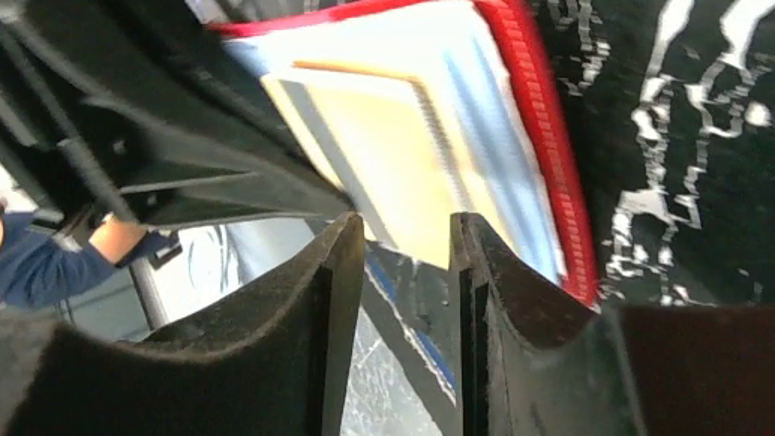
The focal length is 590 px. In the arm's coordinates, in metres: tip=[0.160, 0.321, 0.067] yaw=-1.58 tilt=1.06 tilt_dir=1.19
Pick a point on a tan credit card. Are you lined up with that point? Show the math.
Tan credit card: at (378, 158)
Where the gripper would land, going straight down: (492, 189)
Gap right in the picture: about -0.036 m
Gap up in the picture: about -0.004 m
Picture right, in the arm's axes = (cos(yaw), sin(yaw)) = (cos(-1.58), sin(-1.58)) = (-0.009, -1.000)
Picture up, in the arm's axes = (-sin(yaw), cos(yaw)) = (1.000, -0.009)
Move = gap right * picture right + gap up * picture up = -0.036 * (-0.009, -1.000) + (-0.004) * (1.000, -0.009) = (-0.004, 0.036) m
New position = tip + move = (0.160, 0.321) + (-0.004, 0.036) = (0.156, 0.357) m
Length of the move = sqrt((-0.004)^2 + 0.036^2) = 0.036 m
Lined up (within 0.02 m)? 0.036 >= 0.02, so no
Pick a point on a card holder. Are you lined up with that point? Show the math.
Card holder: at (484, 98)
Where the gripper would land, going straight down: (492, 189)
Gap right in the picture: about 0.000 m
Gap up in the picture: about 0.029 m
Picture right, in the arm's axes = (cos(yaw), sin(yaw)) = (cos(-1.58), sin(-1.58)) = (-0.009, -1.000)
Picture up, in the arm's axes = (-sin(yaw), cos(yaw)) = (1.000, -0.009)
Move = gap right * picture right + gap up * picture up = 0.000 * (-0.009, -1.000) + 0.029 * (1.000, -0.009) = (0.029, 0.000) m
New position = tip + move = (0.160, 0.321) + (0.029, 0.000) = (0.189, 0.321) m
Length of the move = sqrt(0.029^2 + 0.000^2) = 0.029 m
Lined up (within 0.02 m)? 0.029 >= 0.02, so no
